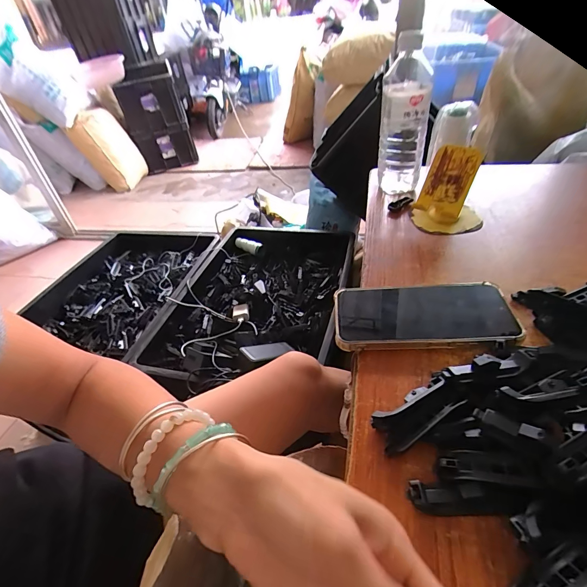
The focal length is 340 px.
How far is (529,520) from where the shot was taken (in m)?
0.185

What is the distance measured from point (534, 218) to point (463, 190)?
5.06 inches

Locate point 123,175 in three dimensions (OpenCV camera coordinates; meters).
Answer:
(-1.154, -0.797, 2.296)

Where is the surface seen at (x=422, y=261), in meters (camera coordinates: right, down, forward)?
(0.158, -0.039, 0.417)

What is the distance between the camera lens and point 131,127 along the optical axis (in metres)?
2.418

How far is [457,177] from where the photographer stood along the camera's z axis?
0.442m

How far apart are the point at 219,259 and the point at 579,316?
891mm

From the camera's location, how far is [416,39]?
1.440 ft

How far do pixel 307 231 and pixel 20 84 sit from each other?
2.298 meters

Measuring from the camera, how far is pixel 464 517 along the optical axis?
0.214 meters

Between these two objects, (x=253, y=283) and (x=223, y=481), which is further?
(x=253, y=283)

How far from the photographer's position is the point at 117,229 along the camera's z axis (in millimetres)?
1901

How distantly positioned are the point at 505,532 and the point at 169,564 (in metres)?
0.241

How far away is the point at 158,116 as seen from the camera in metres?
2.397

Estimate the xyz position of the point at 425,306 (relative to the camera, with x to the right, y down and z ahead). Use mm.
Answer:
(134, 14, 344)

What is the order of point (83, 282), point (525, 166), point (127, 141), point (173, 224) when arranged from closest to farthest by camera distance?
point (525, 166) < point (83, 282) < point (173, 224) < point (127, 141)

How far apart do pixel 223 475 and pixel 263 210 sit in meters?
1.234

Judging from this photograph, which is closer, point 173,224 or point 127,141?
point 173,224

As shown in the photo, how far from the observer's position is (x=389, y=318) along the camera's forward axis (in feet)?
1.095

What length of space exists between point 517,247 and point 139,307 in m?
0.869

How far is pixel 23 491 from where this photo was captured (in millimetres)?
287

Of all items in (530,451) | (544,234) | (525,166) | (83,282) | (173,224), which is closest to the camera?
(530,451)

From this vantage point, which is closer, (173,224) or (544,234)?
(544,234)
